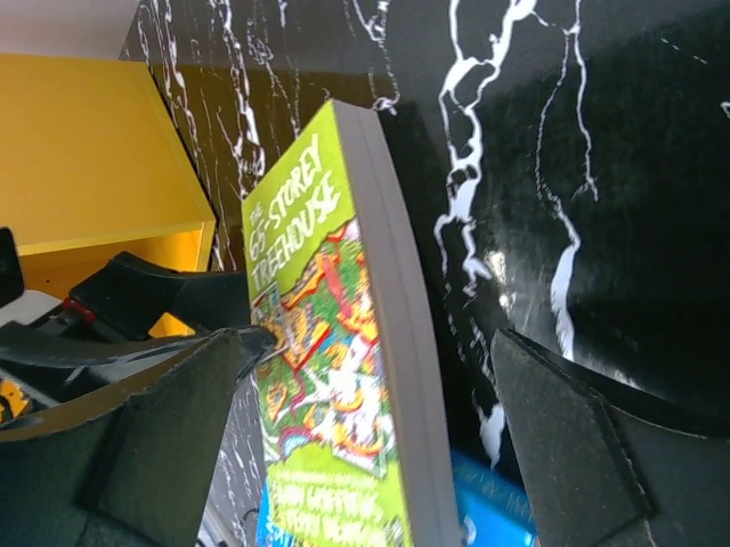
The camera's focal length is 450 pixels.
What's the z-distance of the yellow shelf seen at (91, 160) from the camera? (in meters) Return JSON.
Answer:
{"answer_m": 0.392}
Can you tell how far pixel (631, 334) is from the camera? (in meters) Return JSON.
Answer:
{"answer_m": 0.130}
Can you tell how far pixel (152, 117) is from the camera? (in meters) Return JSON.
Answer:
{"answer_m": 0.451}
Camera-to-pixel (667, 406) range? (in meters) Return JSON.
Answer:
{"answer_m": 0.081}
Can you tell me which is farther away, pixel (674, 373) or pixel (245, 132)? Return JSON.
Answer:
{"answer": "pixel (245, 132)"}
